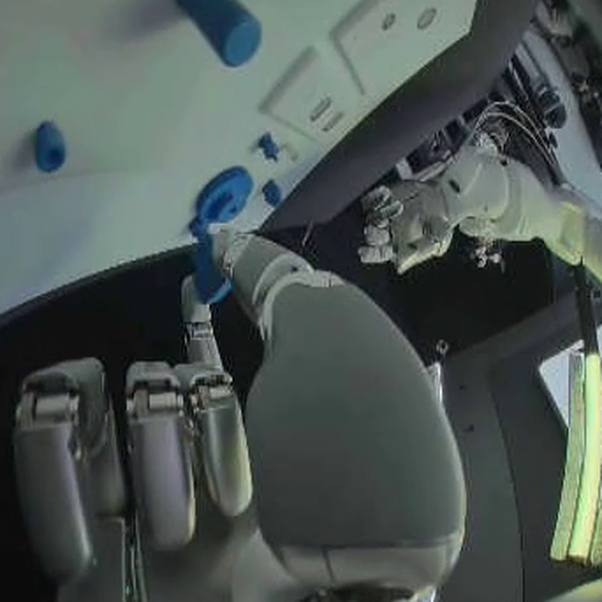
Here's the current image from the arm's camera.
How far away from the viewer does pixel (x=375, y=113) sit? About 28 cm.
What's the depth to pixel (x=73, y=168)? About 7 cm.
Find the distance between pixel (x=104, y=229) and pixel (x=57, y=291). About 8 cm.
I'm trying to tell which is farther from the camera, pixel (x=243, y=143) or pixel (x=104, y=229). Pixel (x=243, y=143).
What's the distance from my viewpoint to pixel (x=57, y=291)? About 14 cm.
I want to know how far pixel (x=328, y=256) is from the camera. About 147 cm.
